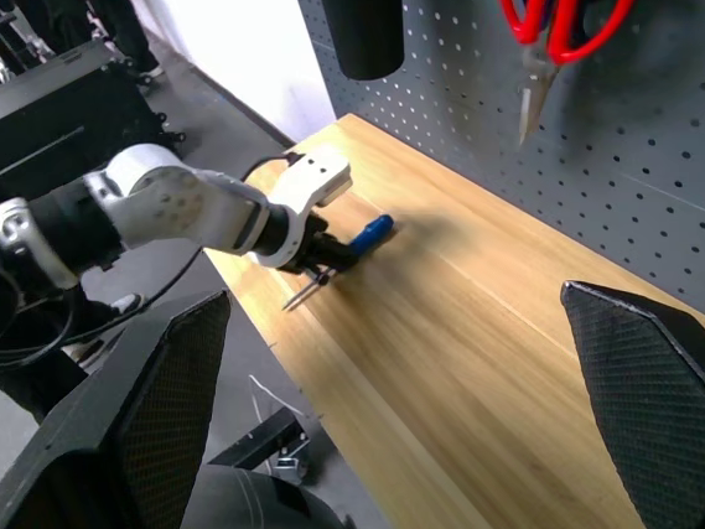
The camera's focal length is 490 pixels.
### Identify whichever of the point at 46,233 and the point at 462,268 lies farther from the camera.
[a] the point at 46,233
[b] the point at 462,268
[b] the point at 462,268

### what is distance of the point at 109,513 to the camera
[a] 4 centimetres
[b] 6 centimetres
[b] 6 centimetres

### I'd like the distance from the camera to the point at 659,315.
[a] 7 centimetres
[b] 21 centimetres
[c] 12 centimetres
[a] 7 centimetres

### Is the point at 661,284 nearer to the camera than the point at 446,502, or the other way round?
[a] the point at 446,502
[b] the point at 661,284
[a] the point at 446,502

### Tell me the distance from the viewpoint to the point at 353,55.
[a] 44 centimetres
[b] 21 centimetres
[a] 44 centimetres

